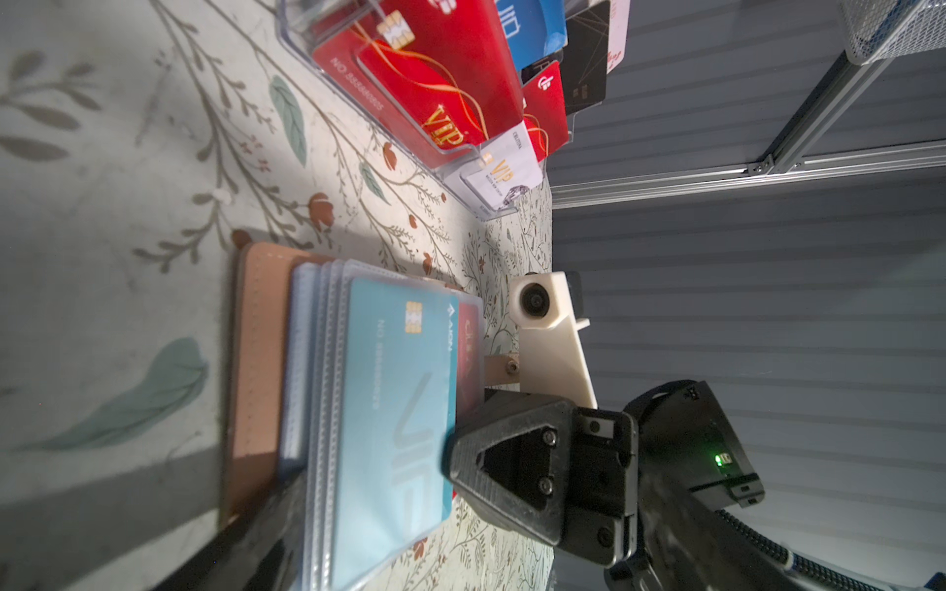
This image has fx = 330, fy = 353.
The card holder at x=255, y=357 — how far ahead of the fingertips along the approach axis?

0.009 m.

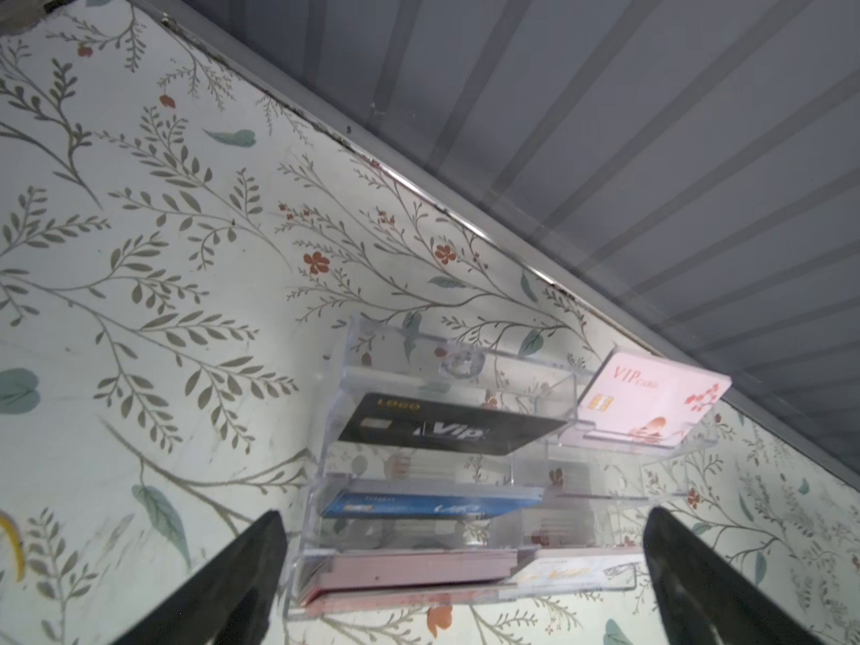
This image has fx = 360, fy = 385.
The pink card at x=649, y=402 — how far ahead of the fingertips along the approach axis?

0.087 m.

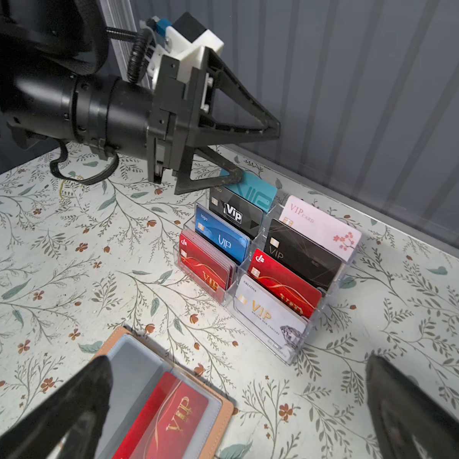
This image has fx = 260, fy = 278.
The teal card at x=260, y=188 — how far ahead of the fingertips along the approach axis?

0.241 m.

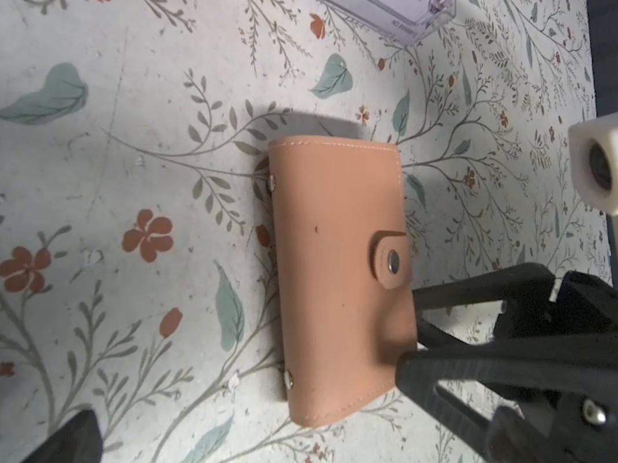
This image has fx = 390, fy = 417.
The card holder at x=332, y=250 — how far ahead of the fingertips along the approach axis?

0.072 m.

